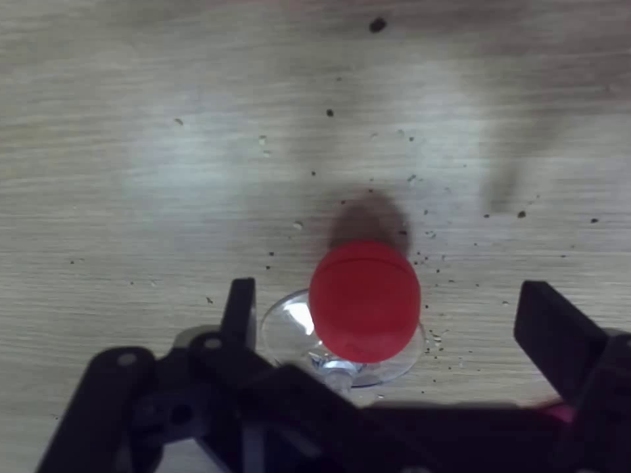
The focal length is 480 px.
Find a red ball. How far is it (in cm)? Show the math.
Location: (366, 284)
Endpoints: (364, 241), (364, 362)
Size in the image = 362 - 241 = 121 px
Real size ≈ 4.3 cm
Depth = focal length · real size / size in the image = 480 · 4.3 / 121 = 17.1 cm
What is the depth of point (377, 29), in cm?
13.4
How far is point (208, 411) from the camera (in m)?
0.12
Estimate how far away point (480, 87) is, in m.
0.14
